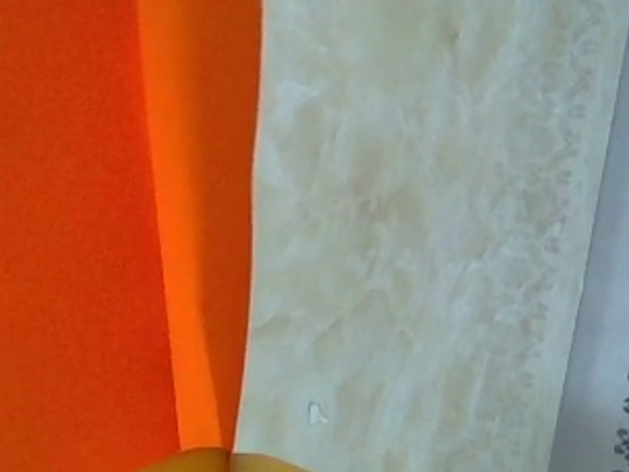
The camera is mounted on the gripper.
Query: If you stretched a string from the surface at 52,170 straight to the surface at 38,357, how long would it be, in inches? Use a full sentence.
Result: Measured point to point, the surface at 52,170 and the surface at 38,357 are 1.3 in apart.
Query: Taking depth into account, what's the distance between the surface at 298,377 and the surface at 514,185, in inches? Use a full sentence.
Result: The surface at 298,377 and the surface at 514,185 sit about 8.8 in from each other.
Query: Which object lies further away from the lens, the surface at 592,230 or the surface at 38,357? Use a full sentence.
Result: In this photo, of the surface at 592,230 and the surface at 38,357, the more distant one is the surface at 592,230.
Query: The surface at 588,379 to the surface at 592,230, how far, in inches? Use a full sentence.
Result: Measured point to point, the surface at 588,379 and the surface at 592,230 are 5.2 in apart.
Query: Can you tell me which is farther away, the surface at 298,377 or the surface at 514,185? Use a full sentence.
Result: Of the surface at 298,377 and the surface at 514,185, the one sitting further away is the surface at 514,185.
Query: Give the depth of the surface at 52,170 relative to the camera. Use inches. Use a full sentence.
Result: Measured from the camera, the surface at 52,170 is 5.3 in away.
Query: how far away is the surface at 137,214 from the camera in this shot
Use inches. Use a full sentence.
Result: The estimated depth of the surface at 137,214 from the camera is 5.9 in.
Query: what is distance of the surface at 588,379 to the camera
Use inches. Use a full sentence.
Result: In camera coordinates, the surface at 588,379 has a depth of 27.7 in.
